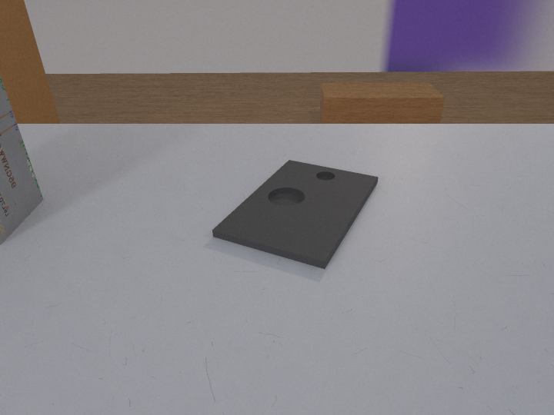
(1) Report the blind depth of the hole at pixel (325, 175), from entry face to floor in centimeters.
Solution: 0.6 cm
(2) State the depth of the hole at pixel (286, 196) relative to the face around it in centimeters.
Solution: 0.7 cm
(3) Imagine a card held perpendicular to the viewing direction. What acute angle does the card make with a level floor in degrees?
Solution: 59°
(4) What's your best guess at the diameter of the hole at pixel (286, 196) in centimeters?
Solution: 3.8 cm
